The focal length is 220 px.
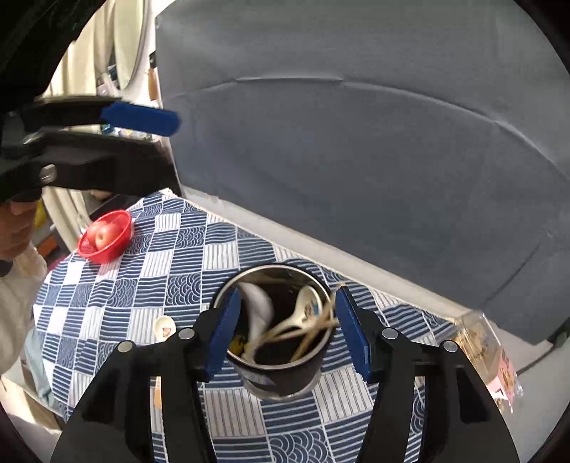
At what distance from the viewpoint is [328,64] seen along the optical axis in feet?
0.75

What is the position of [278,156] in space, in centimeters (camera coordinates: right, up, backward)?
(-1.0, 14.6, -38.1)

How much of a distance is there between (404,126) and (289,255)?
1.012 feet

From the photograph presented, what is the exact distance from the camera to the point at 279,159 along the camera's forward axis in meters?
0.38

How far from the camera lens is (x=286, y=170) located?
39.1cm

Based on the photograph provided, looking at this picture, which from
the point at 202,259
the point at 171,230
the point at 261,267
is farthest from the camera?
the point at 171,230

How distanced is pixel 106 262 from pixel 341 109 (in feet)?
1.91

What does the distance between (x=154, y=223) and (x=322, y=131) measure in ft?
1.55

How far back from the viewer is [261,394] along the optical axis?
0.23 meters

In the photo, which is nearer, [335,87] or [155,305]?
[335,87]

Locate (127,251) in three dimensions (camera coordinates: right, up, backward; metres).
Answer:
(-0.383, -0.036, -0.436)

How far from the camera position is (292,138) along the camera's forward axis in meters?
0.34

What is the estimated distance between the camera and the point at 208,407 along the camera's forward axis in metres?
0.21

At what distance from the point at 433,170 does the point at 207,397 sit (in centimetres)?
43.0

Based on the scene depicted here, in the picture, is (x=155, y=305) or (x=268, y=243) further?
(x=268, y=243)

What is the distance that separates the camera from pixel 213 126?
0.44m

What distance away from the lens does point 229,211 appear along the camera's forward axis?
1.865 ft
